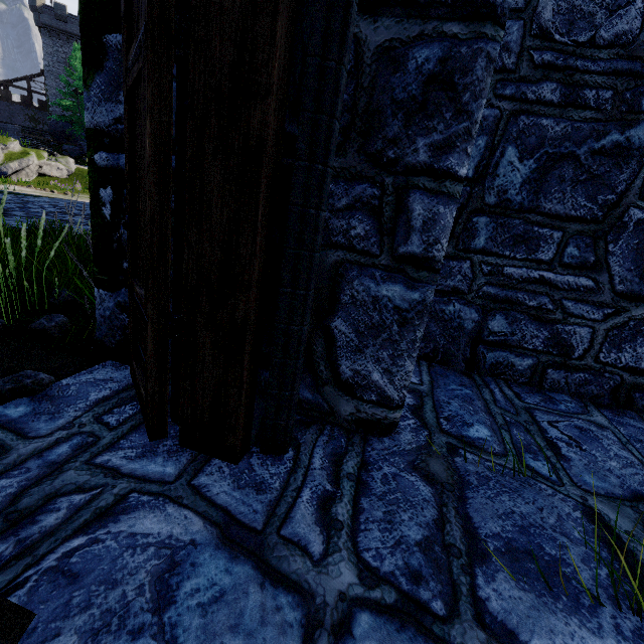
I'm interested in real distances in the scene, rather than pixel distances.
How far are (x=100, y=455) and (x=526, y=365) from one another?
11.9 feet

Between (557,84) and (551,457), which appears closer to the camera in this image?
(551,457)

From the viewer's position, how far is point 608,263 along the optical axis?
2.89 m

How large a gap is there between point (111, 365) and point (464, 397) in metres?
2.91

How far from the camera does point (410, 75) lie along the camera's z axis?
1557 mm

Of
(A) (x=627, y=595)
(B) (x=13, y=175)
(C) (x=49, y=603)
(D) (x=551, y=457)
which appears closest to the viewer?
(C) (x=49, y=603)

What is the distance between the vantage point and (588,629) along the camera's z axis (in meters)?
1.21

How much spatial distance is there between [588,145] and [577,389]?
2.25 m

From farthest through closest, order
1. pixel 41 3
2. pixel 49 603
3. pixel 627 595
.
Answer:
pixel 41 3
pixel 627 595
pixel 49 603

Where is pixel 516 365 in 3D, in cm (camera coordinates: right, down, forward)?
(200, 45, 331)

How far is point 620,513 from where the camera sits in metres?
1.81

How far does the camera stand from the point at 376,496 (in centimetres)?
165

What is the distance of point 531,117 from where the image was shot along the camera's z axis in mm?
2766

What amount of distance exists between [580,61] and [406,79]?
7.13ft

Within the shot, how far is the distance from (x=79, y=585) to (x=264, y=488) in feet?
2.41

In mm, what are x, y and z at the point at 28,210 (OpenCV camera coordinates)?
(-8668, -3286, 9516)

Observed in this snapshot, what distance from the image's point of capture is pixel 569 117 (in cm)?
270

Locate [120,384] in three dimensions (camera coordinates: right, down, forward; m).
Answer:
(-1.40, 0.43, 2.23)

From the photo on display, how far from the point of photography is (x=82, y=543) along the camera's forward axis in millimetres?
1215

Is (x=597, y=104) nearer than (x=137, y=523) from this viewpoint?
No

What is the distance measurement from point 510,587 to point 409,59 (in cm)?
238

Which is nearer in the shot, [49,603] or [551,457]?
[49,603]

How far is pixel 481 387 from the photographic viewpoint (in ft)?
10.2
